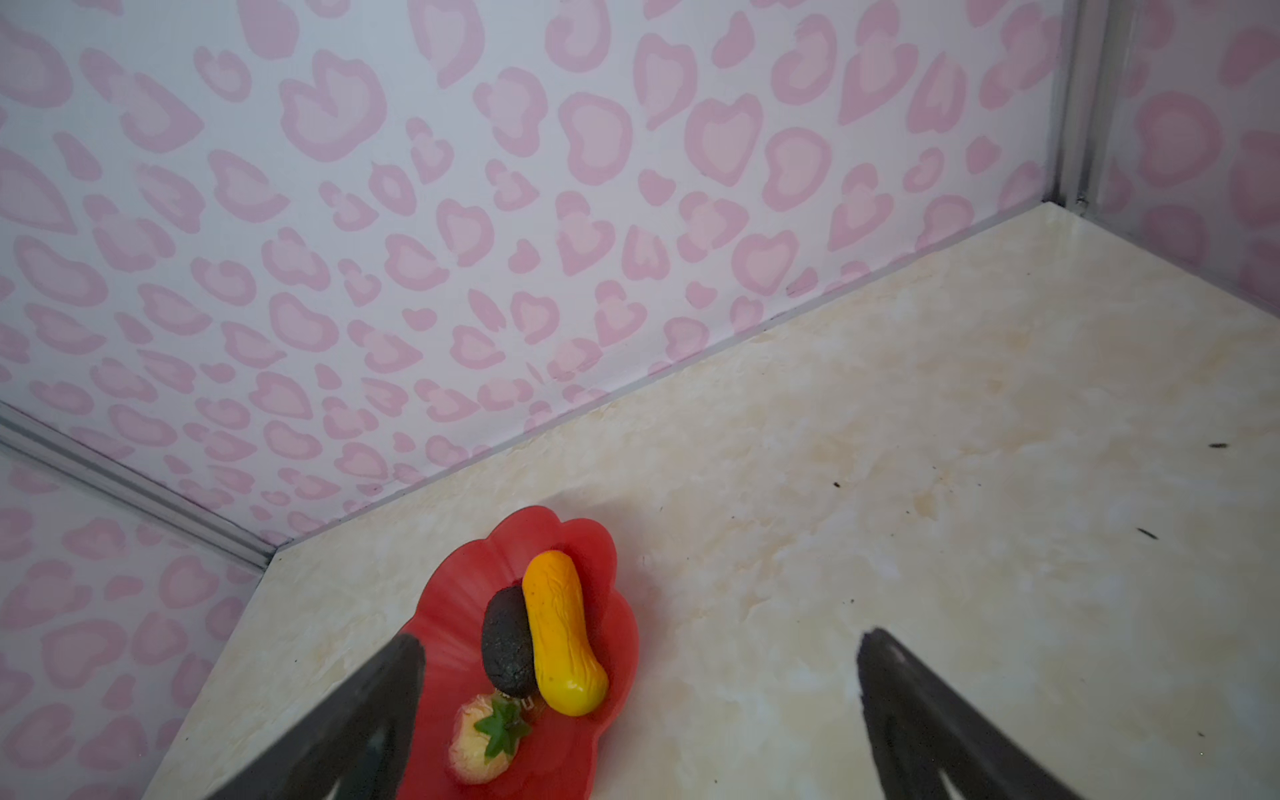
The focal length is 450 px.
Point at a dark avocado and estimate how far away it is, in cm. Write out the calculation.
Pixel: (504, 635)
Endpoints: (481, 645), (531, 640)
Size in pixels = sqrt((531 - 481)^2 + (645 - 640)^2) = 50 px
True size: about 4.1 cm
Distance = focal length * true size / size in pixels = 450 * 4.1 / 50 = 36.9 cm
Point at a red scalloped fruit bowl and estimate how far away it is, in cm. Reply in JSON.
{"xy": [553, 768], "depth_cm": 32.1}
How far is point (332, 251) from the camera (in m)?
0.468
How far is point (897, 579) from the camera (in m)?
0.298
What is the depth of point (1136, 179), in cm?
40.8
